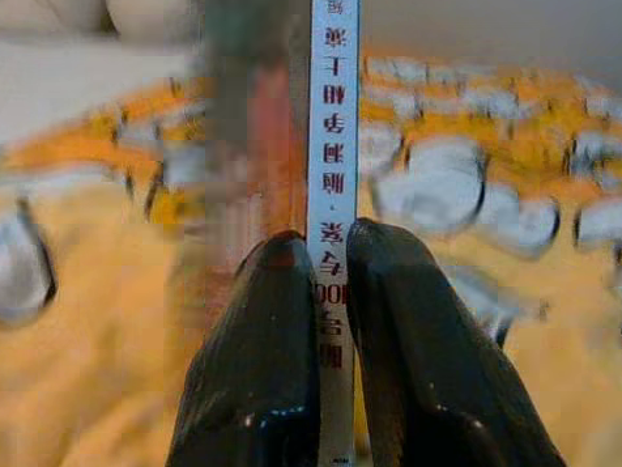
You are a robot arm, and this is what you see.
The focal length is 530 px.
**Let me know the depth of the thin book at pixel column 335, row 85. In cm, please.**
9.6 centimetres

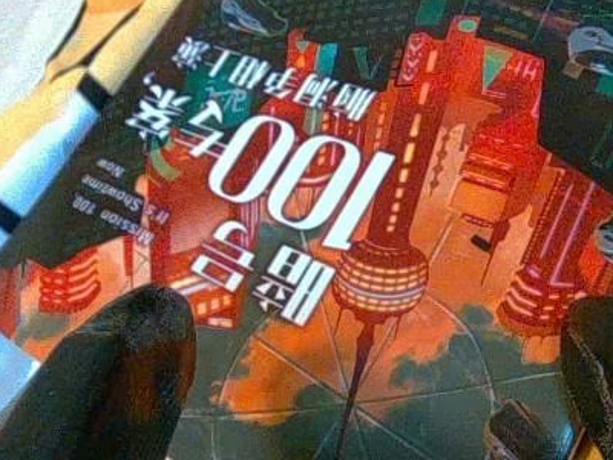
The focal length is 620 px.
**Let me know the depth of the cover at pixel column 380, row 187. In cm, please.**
13.1 centimetres

